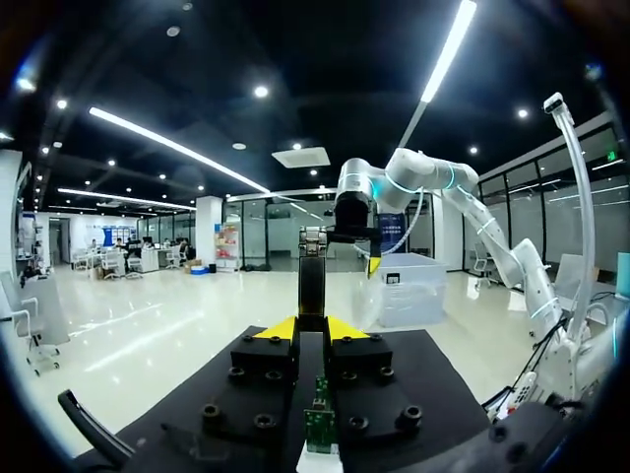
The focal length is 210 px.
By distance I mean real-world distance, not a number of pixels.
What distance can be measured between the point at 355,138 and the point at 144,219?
8.05 meters

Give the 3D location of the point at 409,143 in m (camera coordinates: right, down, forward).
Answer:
(1.628, -1.710, 3.134)

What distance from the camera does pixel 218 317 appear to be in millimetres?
2508

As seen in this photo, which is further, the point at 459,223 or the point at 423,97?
the point at 459,223

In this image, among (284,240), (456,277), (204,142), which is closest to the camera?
(204,142)

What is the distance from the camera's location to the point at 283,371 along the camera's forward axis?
0.07 metres

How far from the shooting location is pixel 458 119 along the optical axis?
2.12m

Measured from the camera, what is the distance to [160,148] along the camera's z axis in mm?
2743

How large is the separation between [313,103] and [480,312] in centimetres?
367.4

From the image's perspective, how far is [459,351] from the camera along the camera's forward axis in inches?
56.72

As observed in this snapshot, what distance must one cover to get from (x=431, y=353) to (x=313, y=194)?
5.79 m

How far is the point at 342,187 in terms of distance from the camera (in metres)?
0.50

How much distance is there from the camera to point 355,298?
134.07 inches

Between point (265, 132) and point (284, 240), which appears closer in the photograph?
point (265, 132)

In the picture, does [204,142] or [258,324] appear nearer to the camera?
[258,324]

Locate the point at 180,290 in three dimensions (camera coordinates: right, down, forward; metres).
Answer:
(-2.877, 1.059, 3.597)

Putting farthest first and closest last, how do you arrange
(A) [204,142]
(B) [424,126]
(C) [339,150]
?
1. (C) [339,150]
2. (A) [204,142]
3. (B) [424,126]

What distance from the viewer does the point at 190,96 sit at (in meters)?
1.65

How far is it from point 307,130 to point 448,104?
2.13m

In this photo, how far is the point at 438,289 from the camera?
211.5 centimetres

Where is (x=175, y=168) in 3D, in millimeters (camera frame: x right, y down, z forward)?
(-3256, -1632, 3762)

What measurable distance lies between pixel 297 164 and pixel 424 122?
2.51m

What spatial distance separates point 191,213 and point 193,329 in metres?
5.42
